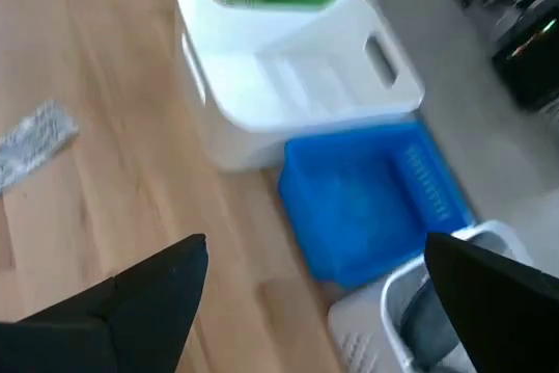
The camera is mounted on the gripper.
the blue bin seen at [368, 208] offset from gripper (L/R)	6.4 cm to the right
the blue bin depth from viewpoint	32.5 cm
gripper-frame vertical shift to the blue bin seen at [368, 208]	7.8 cm down
